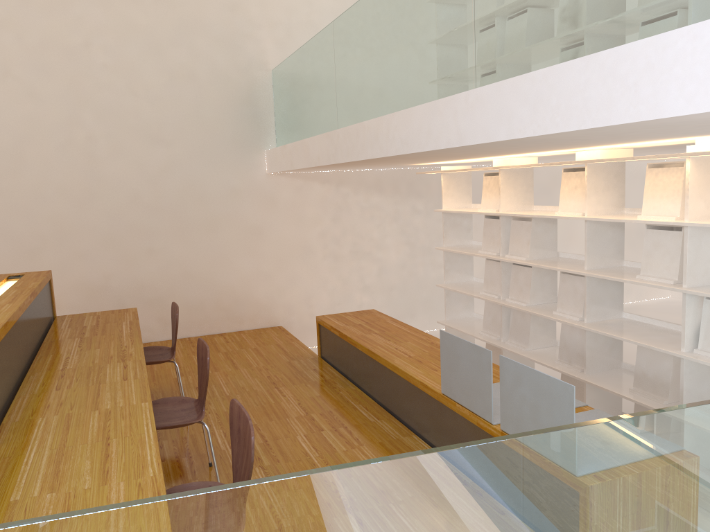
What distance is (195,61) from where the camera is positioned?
572 centimetres

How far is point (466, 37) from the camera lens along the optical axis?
2717 mm

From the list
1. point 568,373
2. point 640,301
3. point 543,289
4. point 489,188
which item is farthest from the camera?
point 640,301

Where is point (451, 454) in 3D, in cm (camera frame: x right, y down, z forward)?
(23, 46, 149)

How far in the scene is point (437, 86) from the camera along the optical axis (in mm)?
2996

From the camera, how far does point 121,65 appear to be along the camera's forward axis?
551cm

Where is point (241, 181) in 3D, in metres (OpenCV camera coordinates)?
(-1.11, -0.83, 6.00)

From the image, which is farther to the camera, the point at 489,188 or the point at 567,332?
the point at 489,188

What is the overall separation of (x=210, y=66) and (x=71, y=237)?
6.65 feet

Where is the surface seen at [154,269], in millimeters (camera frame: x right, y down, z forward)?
(-1888, 36, 5803)

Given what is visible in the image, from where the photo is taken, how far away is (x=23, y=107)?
5.27 meters

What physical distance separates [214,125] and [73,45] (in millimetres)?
1354

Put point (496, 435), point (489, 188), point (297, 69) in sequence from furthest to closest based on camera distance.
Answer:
point (297, 69), point (489, 188), point (496, 435)

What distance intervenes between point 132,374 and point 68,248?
3228 mm

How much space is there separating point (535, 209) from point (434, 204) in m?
2.23

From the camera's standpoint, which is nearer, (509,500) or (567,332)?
(509,500)

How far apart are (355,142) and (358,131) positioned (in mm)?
86

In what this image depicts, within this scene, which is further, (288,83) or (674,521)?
(288,83)

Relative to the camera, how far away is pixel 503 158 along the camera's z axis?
4612mm

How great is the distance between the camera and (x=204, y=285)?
5980 mm

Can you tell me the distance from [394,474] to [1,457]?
51.5 inches

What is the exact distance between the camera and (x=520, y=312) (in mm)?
4511

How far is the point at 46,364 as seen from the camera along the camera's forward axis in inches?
118
